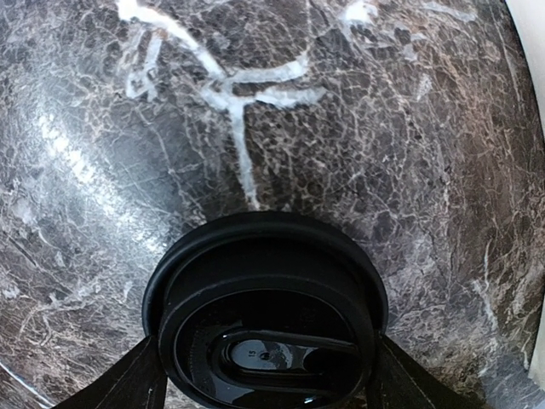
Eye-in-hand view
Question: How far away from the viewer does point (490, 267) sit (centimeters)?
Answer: I'd estimate 9.8 cm.

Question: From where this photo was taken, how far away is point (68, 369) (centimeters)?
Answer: Roughly 11.3 cm from the viewpoint.

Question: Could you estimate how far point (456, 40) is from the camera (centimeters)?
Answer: The camera is 7.2 cm from point (456, 40).

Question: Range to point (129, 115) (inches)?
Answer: 3.1 in.

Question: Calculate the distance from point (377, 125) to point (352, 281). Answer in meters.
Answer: roughly 0.047 m

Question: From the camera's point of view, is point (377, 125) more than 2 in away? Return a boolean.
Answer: true

